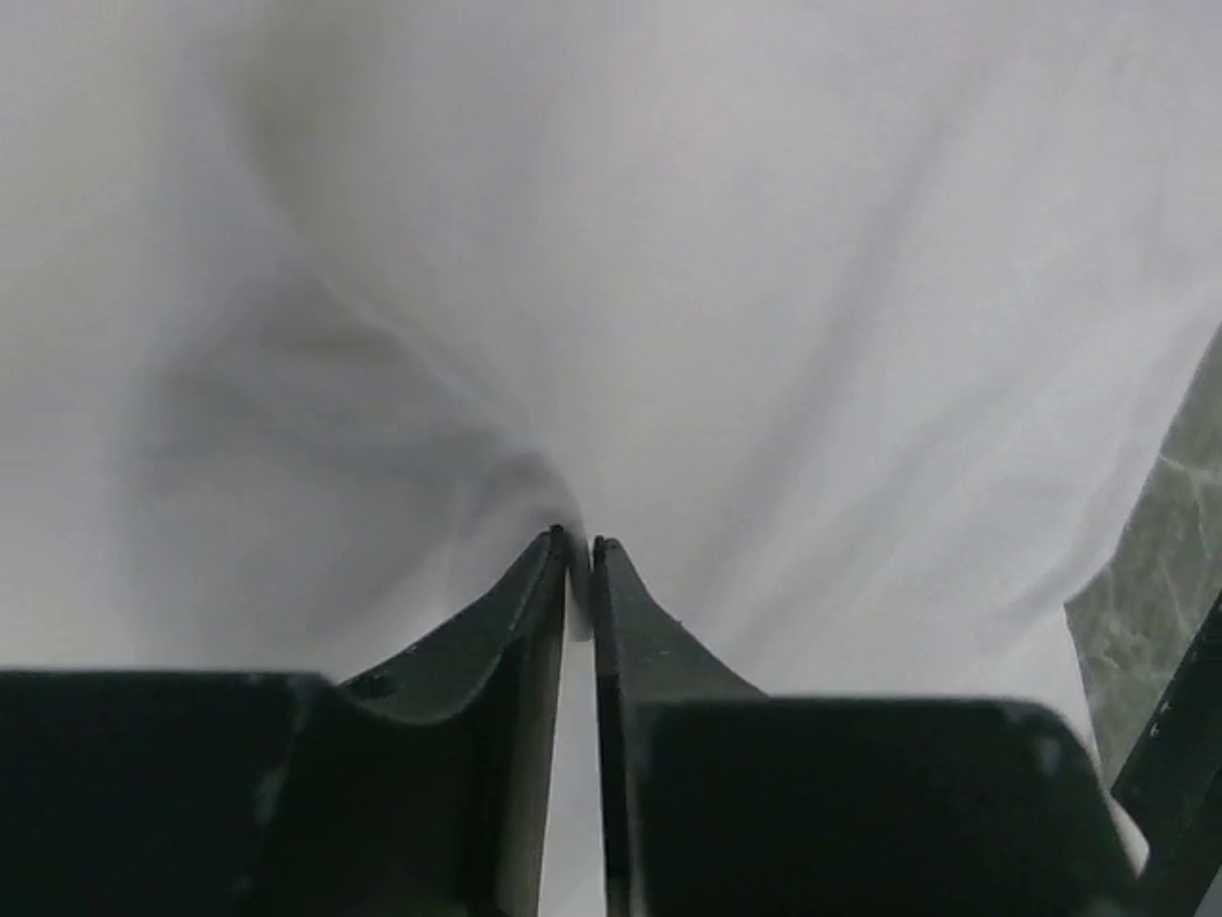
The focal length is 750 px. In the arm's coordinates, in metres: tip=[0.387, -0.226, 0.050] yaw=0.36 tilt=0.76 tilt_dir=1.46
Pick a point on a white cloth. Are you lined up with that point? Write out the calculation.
White cloth: at (825, 300)
Spot straight below the gripper: (526, 506)
Offset right in the image ≈ 0.086 m
Offset up in the image ≈ 0.049 m
Image right, in the arm's axes = (cos(yaw), sin(yaw)) = (cos(0.36), sin(0.36)) = (0.936, 0.352)
Image up, in the arm's axes = (-sin(yaw), cos(yaw)) = (-0.352, 0.936)
Move = offset right · image right + offset up · image up = 0.086 · (0.936, 0.352) + 0.049 · (-0.352, 0.936) = (0.063, 0.076) m
Goal = tip + move = (0.387, -0.226) + (0.063, 0.076) = (0.450, -0.150) m
Distance to move = √(0.063² + 0.076²) = 0.099 m
Lined up (within 0.02 m)? 0.099 ≥ 0.02, so no
